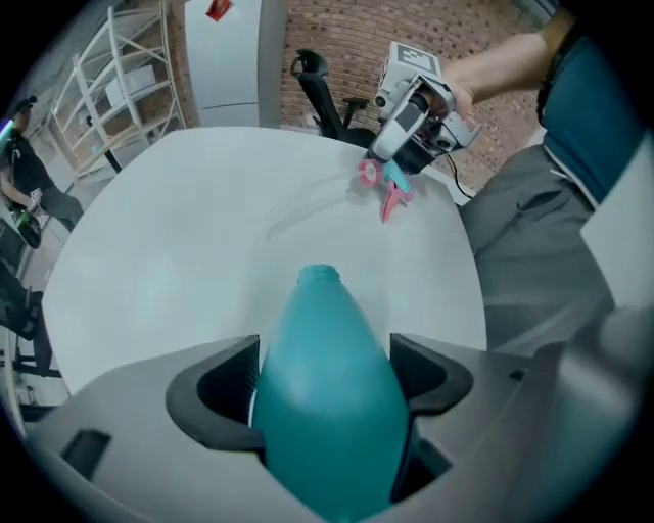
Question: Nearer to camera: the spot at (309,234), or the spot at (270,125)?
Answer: The spot at (309,234).

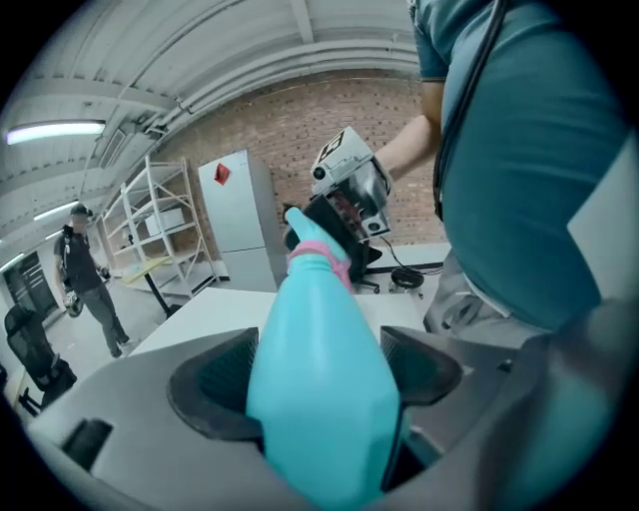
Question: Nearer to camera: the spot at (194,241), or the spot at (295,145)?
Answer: The spot at (295,145).

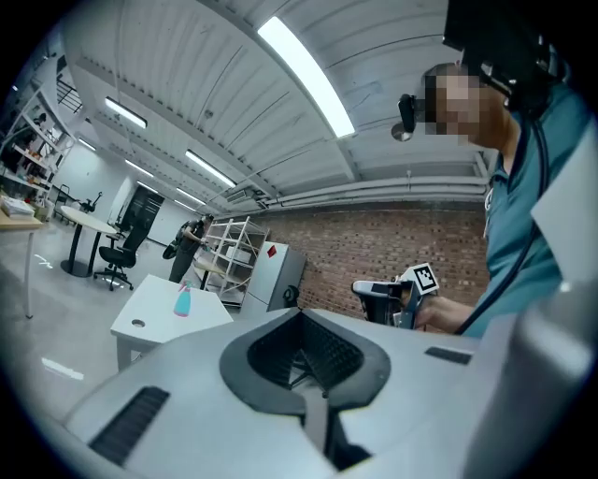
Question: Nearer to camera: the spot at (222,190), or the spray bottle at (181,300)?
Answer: The spray bottle at (181,300).

